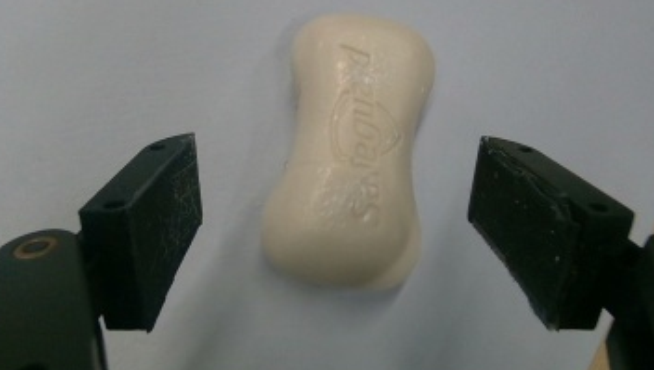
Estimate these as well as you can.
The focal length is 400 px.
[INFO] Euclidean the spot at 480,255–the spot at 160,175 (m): 0.119
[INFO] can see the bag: no
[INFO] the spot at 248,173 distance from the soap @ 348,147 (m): 0.045
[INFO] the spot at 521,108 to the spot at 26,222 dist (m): 0.192
